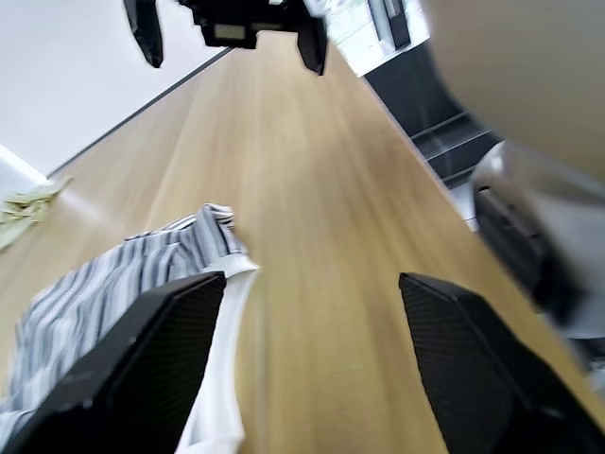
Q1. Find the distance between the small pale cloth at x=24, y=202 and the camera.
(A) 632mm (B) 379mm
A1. A

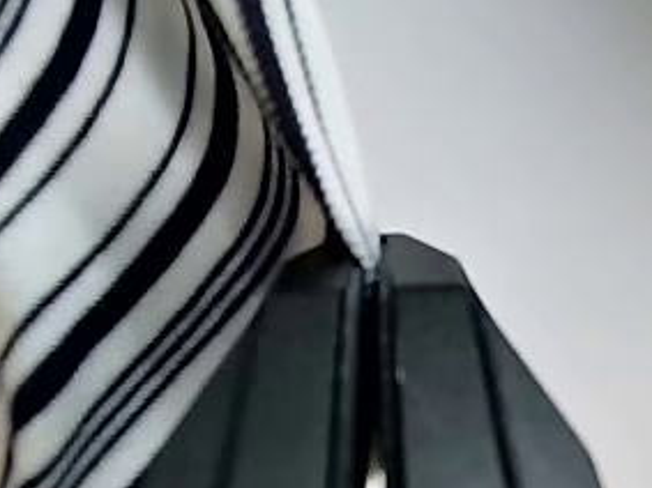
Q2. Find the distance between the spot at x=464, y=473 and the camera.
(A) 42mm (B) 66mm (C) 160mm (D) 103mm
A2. B

